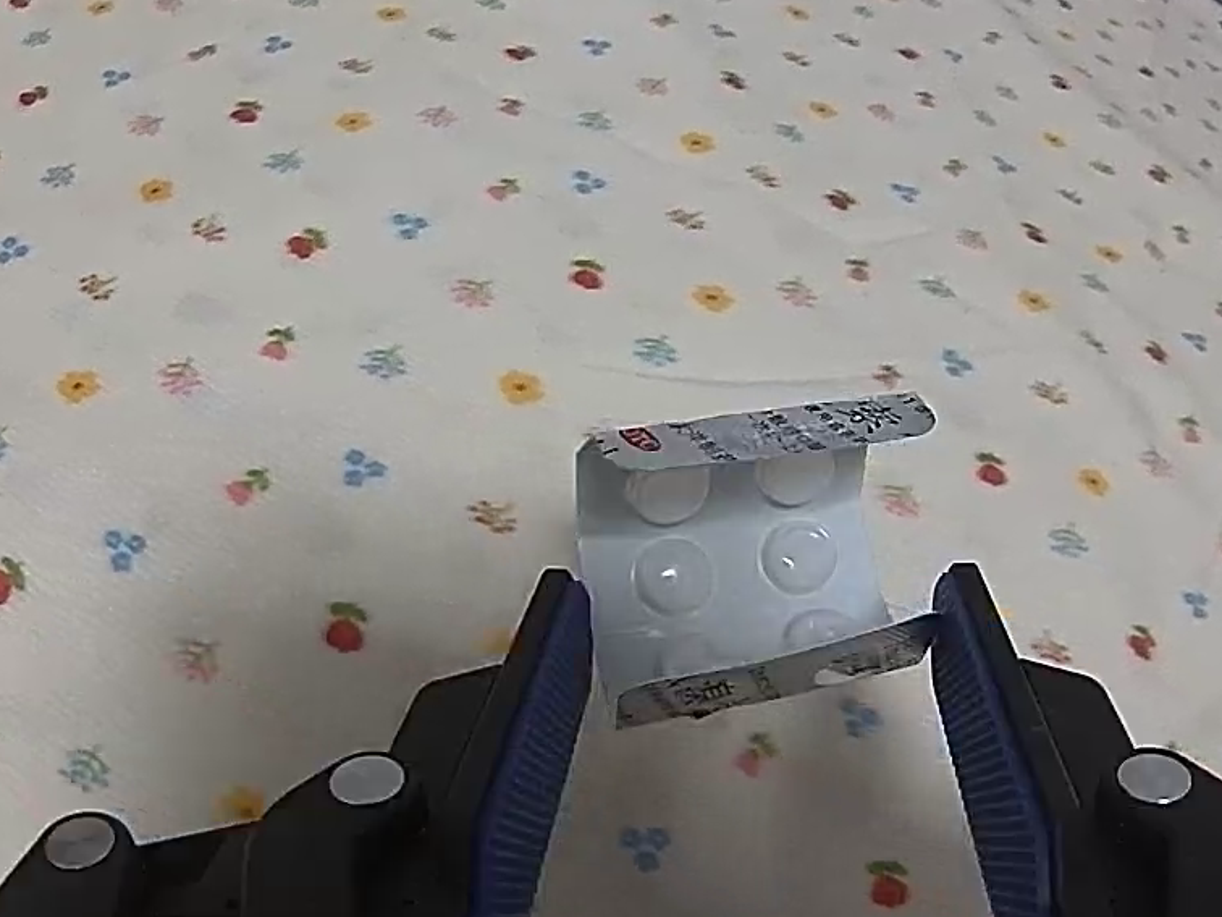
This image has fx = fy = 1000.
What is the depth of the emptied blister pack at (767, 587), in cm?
13.3
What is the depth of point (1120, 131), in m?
0.313
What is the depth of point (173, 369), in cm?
15.2
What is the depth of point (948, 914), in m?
0.132
